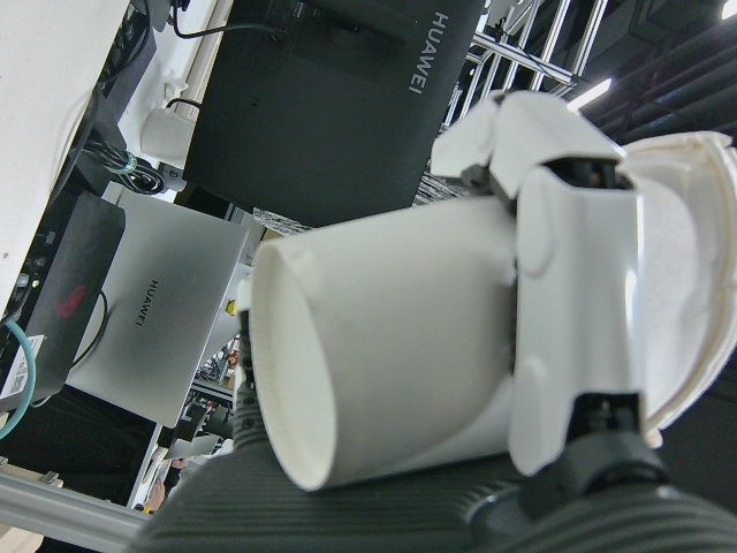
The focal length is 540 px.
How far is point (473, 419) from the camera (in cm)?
10.2
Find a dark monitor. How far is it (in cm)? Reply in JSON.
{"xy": [318, 121], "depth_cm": 71.3}
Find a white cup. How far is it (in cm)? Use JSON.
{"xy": [382, 316], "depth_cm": 9.6}
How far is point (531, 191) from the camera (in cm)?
9.0
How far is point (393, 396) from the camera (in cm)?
9.6
